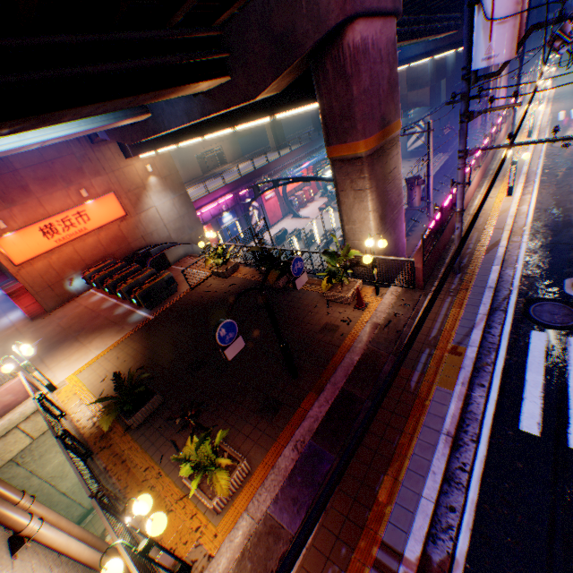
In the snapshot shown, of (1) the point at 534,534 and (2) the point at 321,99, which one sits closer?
(1) the point at 534,534

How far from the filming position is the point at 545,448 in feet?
18.5

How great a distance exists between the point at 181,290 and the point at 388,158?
37.0ft

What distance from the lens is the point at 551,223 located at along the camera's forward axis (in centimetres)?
1170

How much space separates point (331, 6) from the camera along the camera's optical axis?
6848 millimetres

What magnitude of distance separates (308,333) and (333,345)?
1062mm

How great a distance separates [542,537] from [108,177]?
23736mm

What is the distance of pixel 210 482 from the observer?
555 cm

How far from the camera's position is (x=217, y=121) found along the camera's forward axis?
1273 centimetres

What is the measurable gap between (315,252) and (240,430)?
7.07 m

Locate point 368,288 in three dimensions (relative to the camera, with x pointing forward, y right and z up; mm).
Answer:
(10734, 3069, -84)

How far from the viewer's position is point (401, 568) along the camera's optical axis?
15.3 ft

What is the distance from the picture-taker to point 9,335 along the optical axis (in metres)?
16.1

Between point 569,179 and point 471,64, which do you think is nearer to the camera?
point 471,64

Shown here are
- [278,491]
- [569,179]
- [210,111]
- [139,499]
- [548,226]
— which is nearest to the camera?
[139,499]

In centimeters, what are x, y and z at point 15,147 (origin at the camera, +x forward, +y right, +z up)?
(970, -917, 472)

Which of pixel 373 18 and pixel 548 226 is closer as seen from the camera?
pixel 373 18

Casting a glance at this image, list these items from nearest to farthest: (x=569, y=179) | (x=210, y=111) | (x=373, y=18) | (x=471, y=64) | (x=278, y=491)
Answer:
(x=278, y=491) → (x=471, y=64) → (x=373, y=18) → (x=210, y=111) → (x=569, y=179)

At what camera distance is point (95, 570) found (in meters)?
5.22

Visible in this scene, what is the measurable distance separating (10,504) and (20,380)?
905cm

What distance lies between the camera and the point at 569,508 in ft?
16.0

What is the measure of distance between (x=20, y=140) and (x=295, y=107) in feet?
31.2

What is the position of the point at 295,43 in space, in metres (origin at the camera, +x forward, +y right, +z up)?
(7.71, 0.25, 6.55)
